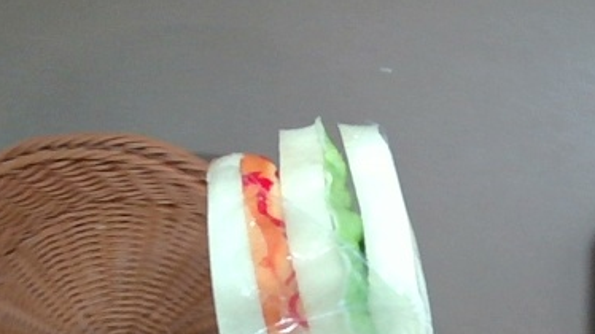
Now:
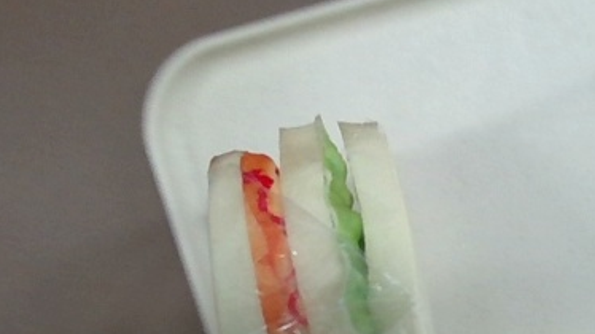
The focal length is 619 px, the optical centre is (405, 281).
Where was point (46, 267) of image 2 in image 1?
[500, 293]
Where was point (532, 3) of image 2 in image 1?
out of view
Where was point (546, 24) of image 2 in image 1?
out of view
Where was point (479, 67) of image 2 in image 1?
out of view
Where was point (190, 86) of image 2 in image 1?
out of view
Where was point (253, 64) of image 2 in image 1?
out of view
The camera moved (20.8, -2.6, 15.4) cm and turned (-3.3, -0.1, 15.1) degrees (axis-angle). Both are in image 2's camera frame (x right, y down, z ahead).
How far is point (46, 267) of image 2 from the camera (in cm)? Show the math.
In image 1: (500, 293)
Lens distortion: small
Corrected for the turn = (500, 293) rotated by (3.3, 0.1, -15.1) degrees = (496, 232)
Parallax in x = 496 − 46 = 450 px
Pixels from centre = 496 − 405 = 91 px
Depth = (focal length × move right − pixels from centre × move ahead) / parallax = (619 × 20.8 − 91 × 15.4) / 450 = (12875.2 − 1401.4) / 450 = 11473.8 / 450 = 25.5 cm
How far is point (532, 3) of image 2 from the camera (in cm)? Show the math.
In image 1: out of view, so can't triangulate
Estimated depth ≈ 23.0 cm
